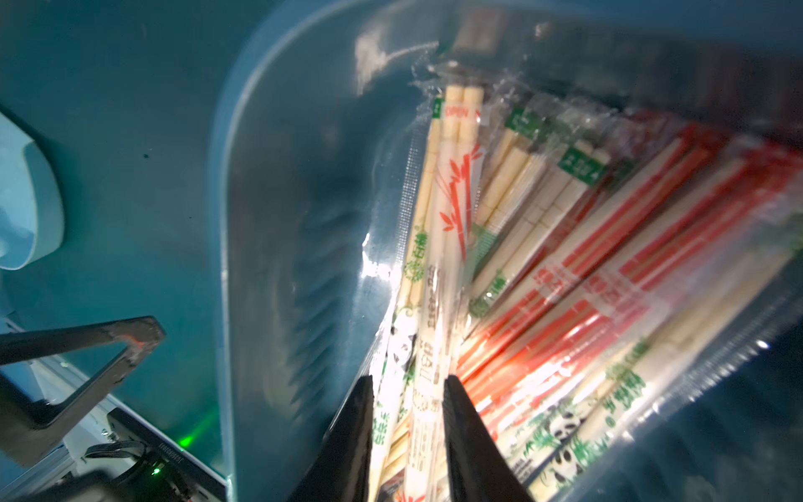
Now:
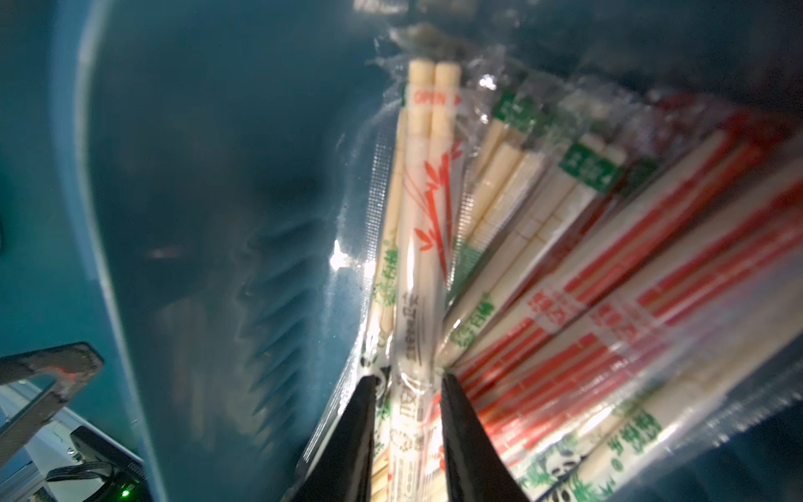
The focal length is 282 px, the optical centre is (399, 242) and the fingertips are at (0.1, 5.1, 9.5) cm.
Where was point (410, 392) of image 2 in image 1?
[430, 357]
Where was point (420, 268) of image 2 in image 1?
[443, 246]
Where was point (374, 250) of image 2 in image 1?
[405, 235]
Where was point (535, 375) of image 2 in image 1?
[539, 339]
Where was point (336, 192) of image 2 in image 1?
[372, 188]
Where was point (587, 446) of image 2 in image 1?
[585, 409]
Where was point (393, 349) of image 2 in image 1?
[419, 318]
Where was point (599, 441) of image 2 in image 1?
[596, 403]
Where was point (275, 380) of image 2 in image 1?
[308, 355]
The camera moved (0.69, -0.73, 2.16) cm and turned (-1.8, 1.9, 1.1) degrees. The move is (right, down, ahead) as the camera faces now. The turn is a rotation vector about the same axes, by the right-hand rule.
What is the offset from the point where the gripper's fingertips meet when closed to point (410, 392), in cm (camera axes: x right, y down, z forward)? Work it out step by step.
Same point in image 1: (430, 357)
Lens distortion: small
Without the rotation = (430, 357) rotated by (1.8, -1.9, -1.1) degrees = (422, 346)
Shift in y = 346 - 392 = -46 px
Pixels from centre = 346 - 242 = 104 px
Depth = (focal length × move down - pixels from centre × move ahead) / shift = (282 × (-0.73) - 104 × 2.16) / (-46) = (-205.86 - 224.64) / (-46) = -430.5 / (-46) = 9.4 cm
Right of the camera ≈ 0.4 cm
Down from the camera ≈ 4.6 cm
From the fingertips = (right, down, depth) - fingertips = (0.4, 4.6, 9.4) - (0.1, 5.1, 9.5) = (0.3, -0.5, -0.1) cm
If I closed now, would that point be between the fingertips? yes
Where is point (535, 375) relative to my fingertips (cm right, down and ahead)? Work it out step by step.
Same point in image 1: (539, 339)
Lens distortion: small
Without the rotation = (539, 339) rotated by (1.8, -1.9, -1.1) degrees = (528, 325)
Shift in y = 325 - 375 = -50 px
Pixels from centre = 325 - 242 = 83 px
Depth = (focal length × move down - pixels from centre × move ahead) / shift = (282 × (-0.73) - 83 × 2.16) / (-50) = (-205.86 - 179.28) / (-50) = -385.14 / (-50) = 7.7 cm
Right of the camera ≈ 3.7 cm
Down from the camera ≈ 3.4 cm
From the fingertips = (right, down, depth) - fingertips = (3.7, 3.4, 7.7) - (0.1, 5.1, 9.5) = (3.6, -1.7, -1.8) cm
If I closed now, would that point be between the fingertips? no
